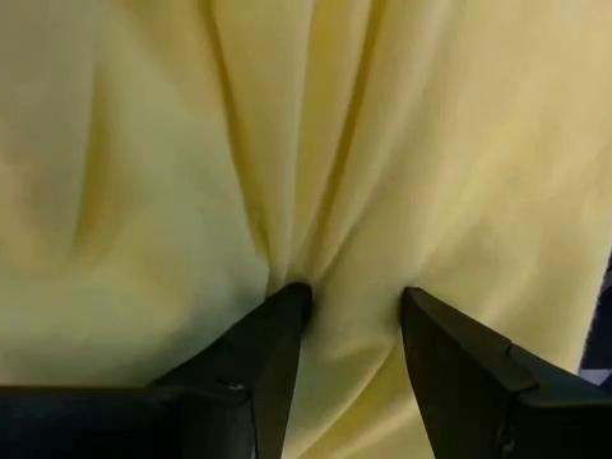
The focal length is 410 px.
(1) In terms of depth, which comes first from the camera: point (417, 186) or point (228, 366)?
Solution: Point (228, 366) is in front.
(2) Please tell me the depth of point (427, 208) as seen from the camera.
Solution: The camera is 0.102 meters from point (427, 208).
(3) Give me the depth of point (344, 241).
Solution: 0.100 meters, roughly.
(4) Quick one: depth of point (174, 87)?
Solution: Depth: 0.083 meters.
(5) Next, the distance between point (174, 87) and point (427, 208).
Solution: Just about 0.064 meters.
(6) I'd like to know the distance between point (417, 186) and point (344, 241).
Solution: Just about 0.022 meters.
